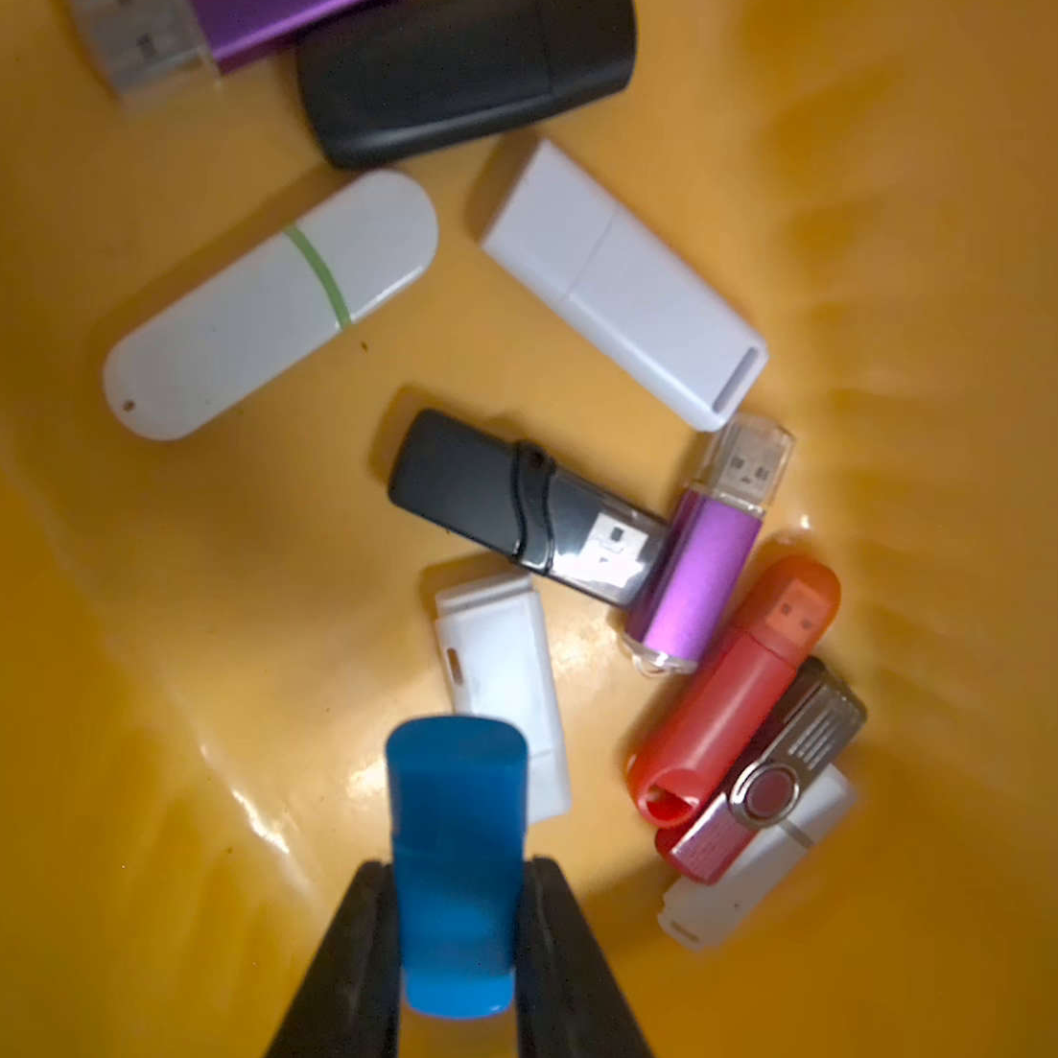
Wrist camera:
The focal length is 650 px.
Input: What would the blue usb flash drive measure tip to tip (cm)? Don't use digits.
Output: four centimetres
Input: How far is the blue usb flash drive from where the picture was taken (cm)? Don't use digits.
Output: eight centimetres
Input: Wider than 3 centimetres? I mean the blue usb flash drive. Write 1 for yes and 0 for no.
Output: 0
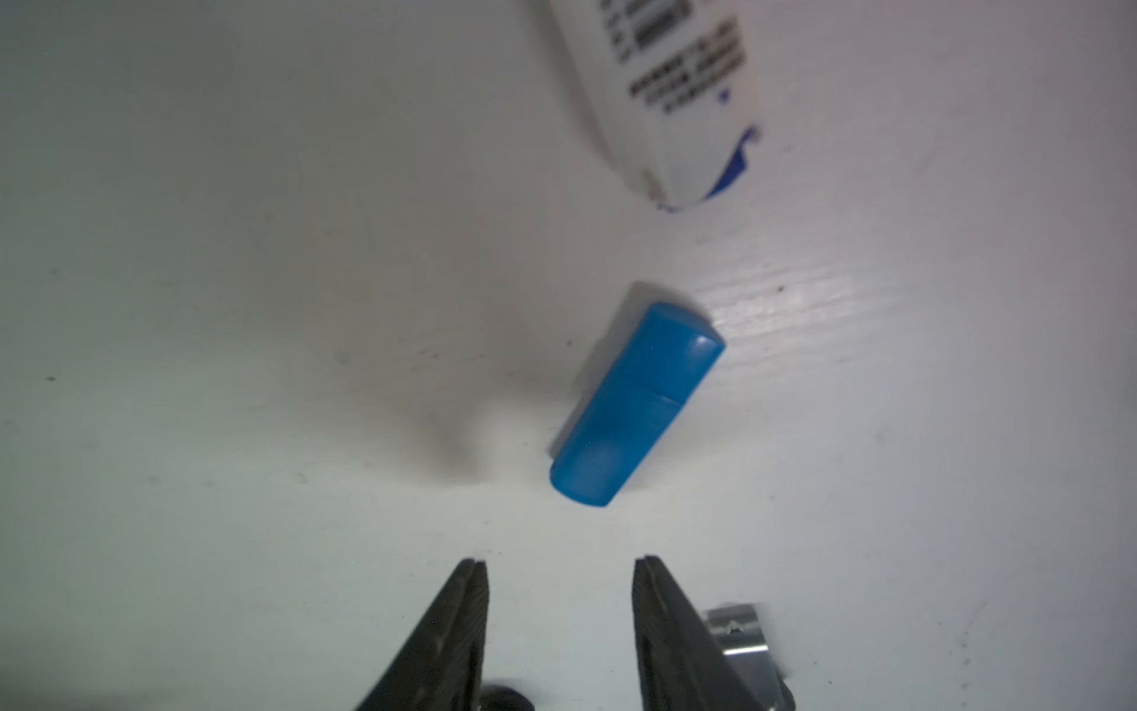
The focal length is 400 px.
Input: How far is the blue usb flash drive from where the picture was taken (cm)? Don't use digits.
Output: nine centimetres
